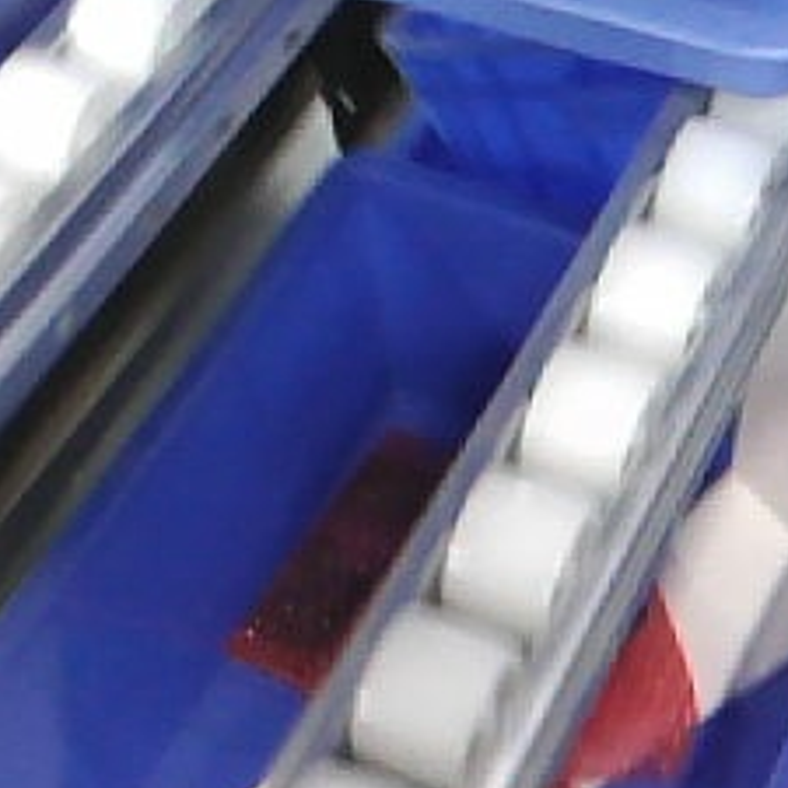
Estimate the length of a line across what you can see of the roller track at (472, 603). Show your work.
Actual size ≈ 4.5 cm
Edge pixels: (399, 559), (597, 679)
Size in pixels = √((597 − 399)² + (679 − 559)²) = 232 px
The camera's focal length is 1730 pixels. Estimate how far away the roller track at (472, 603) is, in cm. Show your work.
Distance = focal length × actual size ÷ size in pixels = 1730 × 4.5 ÷ 232 = 33.6 cm
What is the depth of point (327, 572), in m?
0.90
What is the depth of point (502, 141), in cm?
88.8
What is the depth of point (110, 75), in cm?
39.2
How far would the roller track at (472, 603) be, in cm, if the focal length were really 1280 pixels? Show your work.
Distance = focal length × actual size ÷ size in pixels = 1280 × 4.5 ÷ 232 = 24.8 cm
